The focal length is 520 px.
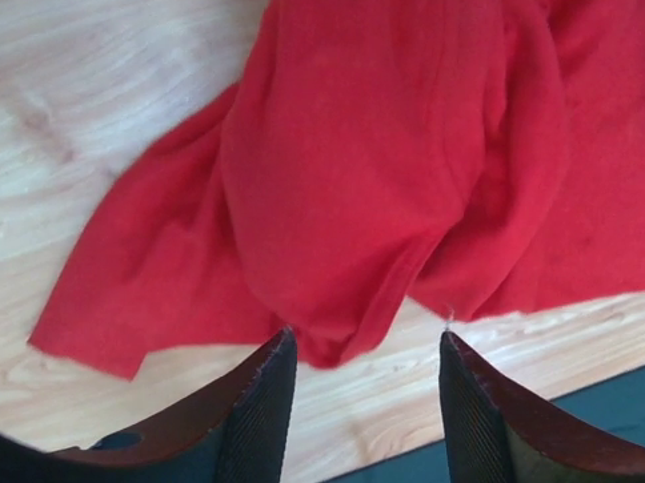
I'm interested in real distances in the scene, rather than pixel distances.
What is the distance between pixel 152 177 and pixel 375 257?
4.32 inches

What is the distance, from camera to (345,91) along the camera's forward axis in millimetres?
198

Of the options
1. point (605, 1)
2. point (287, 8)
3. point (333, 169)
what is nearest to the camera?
point (287, 8)

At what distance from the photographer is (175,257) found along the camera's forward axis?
0.256 metres

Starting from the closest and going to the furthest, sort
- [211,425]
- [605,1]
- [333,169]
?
[211,425]
[333,169]
[605,1]

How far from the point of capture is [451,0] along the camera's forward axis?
0.622 feet

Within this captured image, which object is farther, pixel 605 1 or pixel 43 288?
pixel 43 288

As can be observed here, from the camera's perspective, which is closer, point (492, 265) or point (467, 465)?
point (467, 465)

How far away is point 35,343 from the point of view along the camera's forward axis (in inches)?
11.10

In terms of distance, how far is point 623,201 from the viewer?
298 mm

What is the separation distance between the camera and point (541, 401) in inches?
3.58

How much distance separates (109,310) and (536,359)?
27.3cm

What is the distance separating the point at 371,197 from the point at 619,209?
0.175 metres

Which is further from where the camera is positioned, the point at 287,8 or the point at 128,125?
the point at 128,125

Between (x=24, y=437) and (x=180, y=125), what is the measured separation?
217mm

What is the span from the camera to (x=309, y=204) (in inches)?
8.71

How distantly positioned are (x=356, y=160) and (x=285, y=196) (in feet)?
0.108

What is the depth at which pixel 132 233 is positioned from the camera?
25.6 cm

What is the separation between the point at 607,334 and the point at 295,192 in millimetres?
264

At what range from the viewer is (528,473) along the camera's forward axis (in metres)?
0.063

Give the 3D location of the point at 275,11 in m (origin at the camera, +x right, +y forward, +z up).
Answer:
(-0.018, 0.207, 0.088)

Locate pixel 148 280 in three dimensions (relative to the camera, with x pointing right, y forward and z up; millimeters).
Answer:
(-84, 260, -19)

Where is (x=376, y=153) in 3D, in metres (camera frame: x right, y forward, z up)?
(0.022, 0.212, 0.035)
